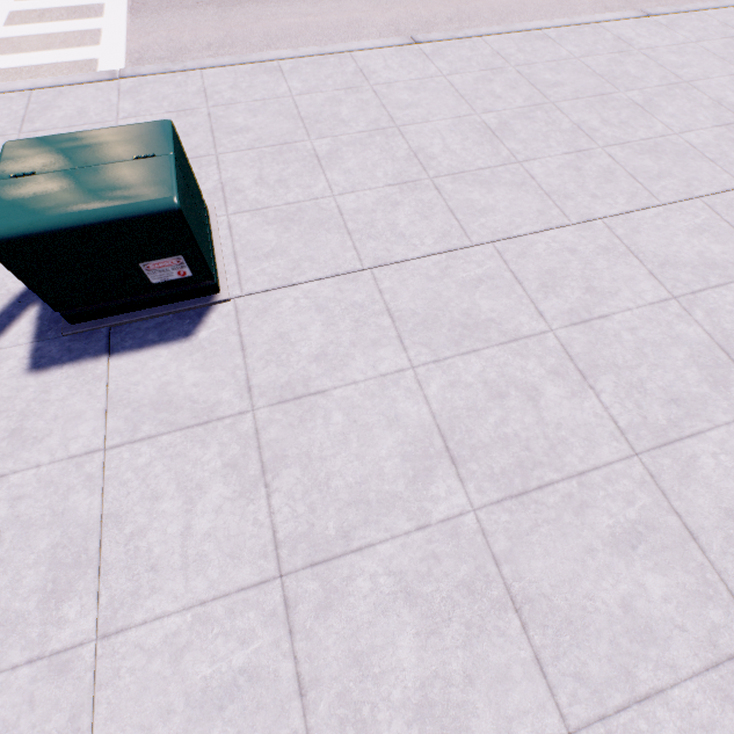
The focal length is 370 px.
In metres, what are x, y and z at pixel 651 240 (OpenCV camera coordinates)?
(3.19, -1.42, 4.16)

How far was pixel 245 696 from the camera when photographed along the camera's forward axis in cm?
216

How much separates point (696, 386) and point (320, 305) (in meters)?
3.44

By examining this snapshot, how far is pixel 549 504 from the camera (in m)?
2.72

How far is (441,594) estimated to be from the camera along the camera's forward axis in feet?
7.96

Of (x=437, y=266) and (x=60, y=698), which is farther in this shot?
(x=437, y=266)

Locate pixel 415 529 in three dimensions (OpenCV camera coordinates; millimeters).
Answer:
(345, 1149, 2622)

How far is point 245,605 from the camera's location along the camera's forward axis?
93.8 inches

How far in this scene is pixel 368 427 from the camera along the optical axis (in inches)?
118

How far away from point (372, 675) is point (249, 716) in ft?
2.38

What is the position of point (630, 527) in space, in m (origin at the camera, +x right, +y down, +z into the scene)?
(1.88, 1.14, 2.65)

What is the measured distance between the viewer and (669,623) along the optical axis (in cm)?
236

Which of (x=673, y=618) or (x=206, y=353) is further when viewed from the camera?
(x=206, y=353)

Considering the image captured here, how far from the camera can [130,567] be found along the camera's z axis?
2.48m

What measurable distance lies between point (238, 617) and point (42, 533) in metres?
1.51

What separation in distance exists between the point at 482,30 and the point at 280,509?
8909mm

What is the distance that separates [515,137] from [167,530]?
6113 millimetres

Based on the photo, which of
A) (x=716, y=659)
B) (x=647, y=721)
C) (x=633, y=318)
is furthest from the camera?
(x=633, y=318)

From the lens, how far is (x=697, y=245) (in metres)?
4.13

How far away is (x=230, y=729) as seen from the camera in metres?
2.09

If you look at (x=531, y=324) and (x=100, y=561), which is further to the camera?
(x=531, y=324)

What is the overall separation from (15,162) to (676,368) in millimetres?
5857

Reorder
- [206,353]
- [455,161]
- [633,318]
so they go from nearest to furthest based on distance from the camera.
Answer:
[206,353], [633,318], [455,161]
